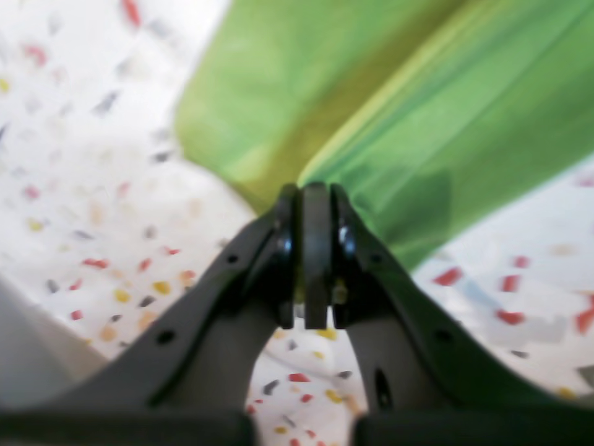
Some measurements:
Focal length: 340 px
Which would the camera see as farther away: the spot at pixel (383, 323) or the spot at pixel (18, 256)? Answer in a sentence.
Looking at the spot at pixel (383, 323) and the spot at pixel (18, 256), the one further back is the spot at pixel (18, 256).
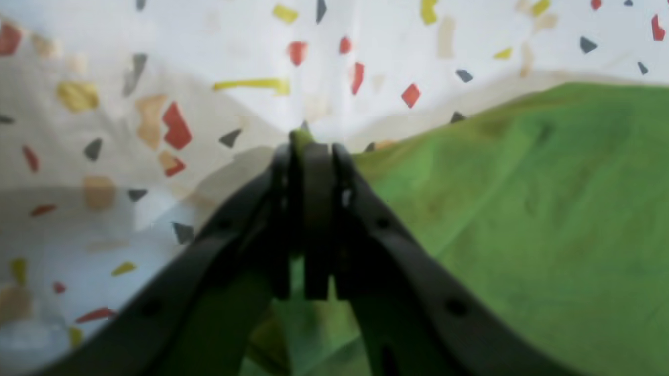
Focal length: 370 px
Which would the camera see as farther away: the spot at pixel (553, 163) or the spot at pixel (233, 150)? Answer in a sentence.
Looking at the spot at pixel (553, 163) and the spot at pixel (233, 150), the one further back is the spot at pixel (553, 163).
